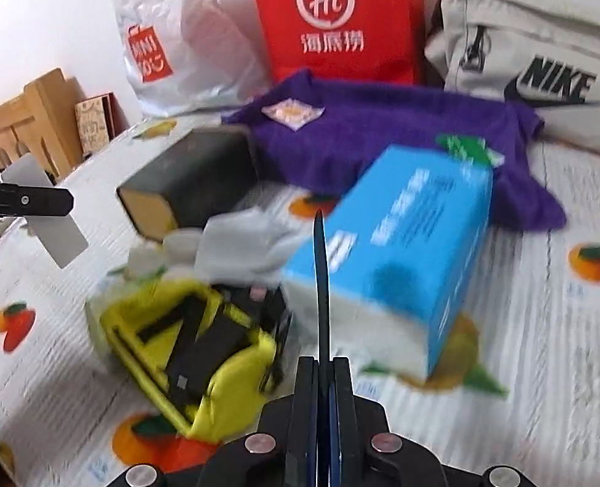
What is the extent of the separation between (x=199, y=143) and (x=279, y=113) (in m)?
0.181

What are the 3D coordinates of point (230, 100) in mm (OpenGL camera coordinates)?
(-113, 229, -571)

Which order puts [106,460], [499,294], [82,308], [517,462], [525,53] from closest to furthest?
[517,462], [106,460], [499,294], [82,308], [525,53]

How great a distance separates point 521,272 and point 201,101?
20.52 inches

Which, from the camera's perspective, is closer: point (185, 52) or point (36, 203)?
point (36, 203)

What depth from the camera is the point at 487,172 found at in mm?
247

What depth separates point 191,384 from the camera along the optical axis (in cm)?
18.2

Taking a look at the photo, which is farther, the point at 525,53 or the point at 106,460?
the point at 525,53

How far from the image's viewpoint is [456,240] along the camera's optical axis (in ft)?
0.655

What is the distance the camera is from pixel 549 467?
5.47 inches

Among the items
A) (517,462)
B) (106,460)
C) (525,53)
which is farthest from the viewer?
(525,53)

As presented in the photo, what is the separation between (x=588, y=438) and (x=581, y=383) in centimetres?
3.7

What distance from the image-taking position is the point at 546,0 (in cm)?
33.1

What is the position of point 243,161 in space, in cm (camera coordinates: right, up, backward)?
(-5.5, 7.9, -35.7)

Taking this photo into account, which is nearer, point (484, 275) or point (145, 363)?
point (145, 363)

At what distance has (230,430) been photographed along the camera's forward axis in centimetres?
18.5

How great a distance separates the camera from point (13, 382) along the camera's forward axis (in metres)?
0.242

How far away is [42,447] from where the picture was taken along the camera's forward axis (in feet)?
0.636

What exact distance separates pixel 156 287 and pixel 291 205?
0.161 meters

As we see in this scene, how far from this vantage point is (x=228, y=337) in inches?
8.22

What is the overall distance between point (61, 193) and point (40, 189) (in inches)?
0.68

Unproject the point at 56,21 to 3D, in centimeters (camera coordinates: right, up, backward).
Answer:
(-69.8, 64.3, -77.6)

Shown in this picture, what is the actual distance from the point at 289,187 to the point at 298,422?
1.020ft
